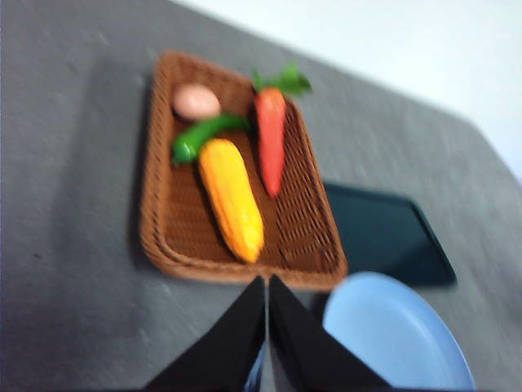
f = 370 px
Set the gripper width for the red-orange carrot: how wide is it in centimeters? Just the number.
3.3

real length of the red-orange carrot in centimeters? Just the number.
13.8

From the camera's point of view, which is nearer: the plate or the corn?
corn

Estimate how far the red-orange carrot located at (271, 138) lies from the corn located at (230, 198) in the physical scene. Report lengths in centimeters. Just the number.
13.1

